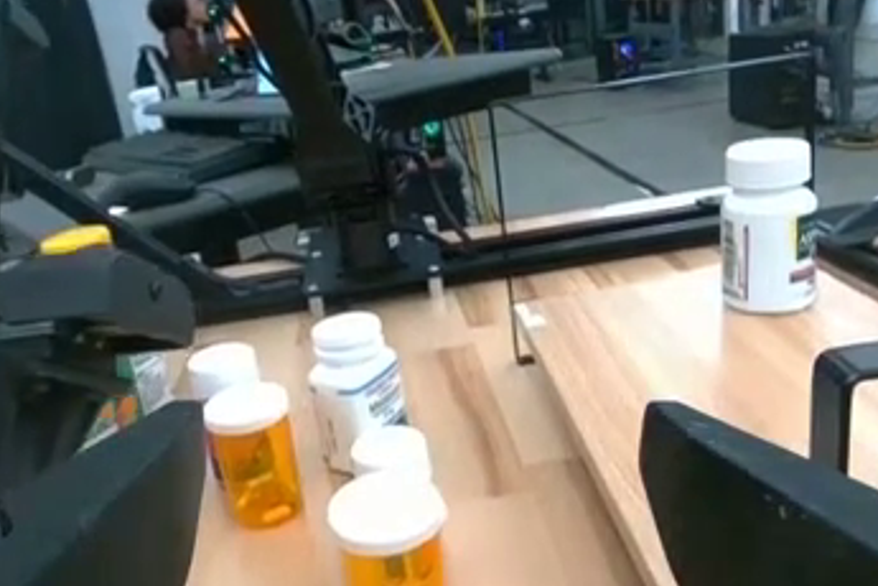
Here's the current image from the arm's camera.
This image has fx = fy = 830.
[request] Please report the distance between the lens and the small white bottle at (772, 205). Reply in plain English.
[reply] The camera sees the small white bottle at (772, 205) at a depth of 17.8 in.
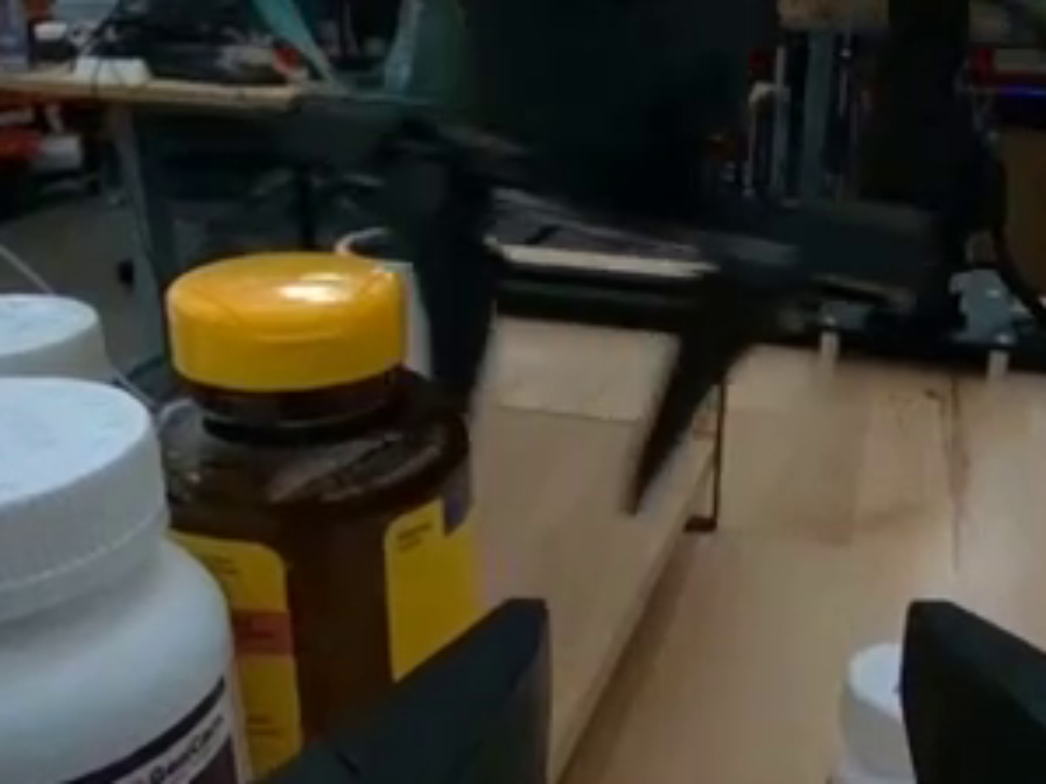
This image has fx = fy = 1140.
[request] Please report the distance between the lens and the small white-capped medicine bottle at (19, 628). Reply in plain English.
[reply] The camera sees the small white-capped medicine bottle at (19, 628) at a depth of 6.4 in.
